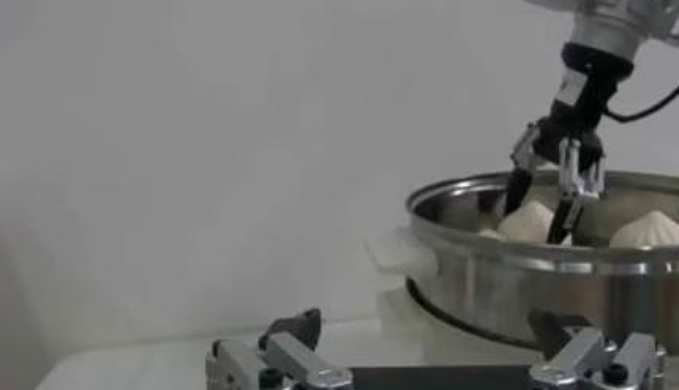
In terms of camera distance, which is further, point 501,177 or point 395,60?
point 395,60

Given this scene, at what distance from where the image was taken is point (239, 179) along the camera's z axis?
0.692 meters

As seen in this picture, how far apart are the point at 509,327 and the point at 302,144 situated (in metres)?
0.414

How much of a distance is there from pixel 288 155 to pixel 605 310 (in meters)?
0.465

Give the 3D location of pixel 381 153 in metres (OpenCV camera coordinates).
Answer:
(0.058, -0.055, 0.700)

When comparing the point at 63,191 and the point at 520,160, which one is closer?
the point at 520,160

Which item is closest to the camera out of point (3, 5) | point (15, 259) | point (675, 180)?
point (675, 180)

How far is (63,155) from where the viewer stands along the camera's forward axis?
2.190ft

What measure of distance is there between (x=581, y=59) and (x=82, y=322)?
2.236 feet

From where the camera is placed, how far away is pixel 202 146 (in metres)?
0.678

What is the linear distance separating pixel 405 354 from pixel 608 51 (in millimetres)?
411

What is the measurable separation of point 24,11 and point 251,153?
0.294m

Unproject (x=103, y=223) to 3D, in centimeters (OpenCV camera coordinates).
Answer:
(-29.5, 3.6, 69.1)

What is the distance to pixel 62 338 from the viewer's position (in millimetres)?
720

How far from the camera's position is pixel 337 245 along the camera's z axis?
28.53 inches

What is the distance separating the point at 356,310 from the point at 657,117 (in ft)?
1.743

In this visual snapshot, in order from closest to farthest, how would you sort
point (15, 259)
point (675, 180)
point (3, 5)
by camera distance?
point (675, 180), point (3, 5), point (15, 259)

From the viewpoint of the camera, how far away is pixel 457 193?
0.521 m

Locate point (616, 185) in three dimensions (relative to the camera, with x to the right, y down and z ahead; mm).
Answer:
(288, -10, 510)

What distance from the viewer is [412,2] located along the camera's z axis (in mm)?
658

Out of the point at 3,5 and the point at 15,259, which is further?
the point at 15,259

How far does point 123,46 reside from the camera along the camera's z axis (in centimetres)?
64.4

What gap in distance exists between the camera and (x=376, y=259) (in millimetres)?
401
